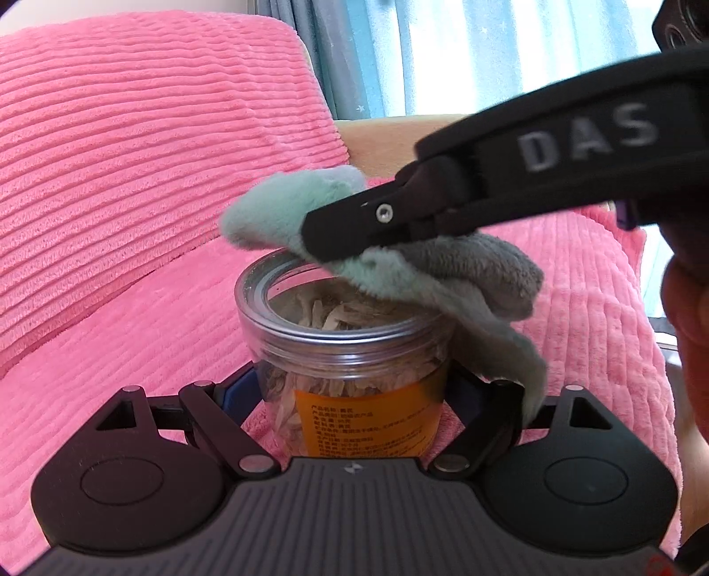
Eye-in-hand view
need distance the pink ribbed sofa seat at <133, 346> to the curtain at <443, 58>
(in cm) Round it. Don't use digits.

seventy-four centimetres

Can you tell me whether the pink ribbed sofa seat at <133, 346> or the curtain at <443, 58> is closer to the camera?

the pink ribbed sofa seat

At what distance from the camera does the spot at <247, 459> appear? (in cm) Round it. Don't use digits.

six centimetres

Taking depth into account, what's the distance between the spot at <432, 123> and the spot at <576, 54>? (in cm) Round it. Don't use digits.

thirty-seven centimetres

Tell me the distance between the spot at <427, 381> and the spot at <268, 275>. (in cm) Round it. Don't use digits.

six centimetres

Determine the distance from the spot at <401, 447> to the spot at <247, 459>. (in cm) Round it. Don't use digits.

six centimetres

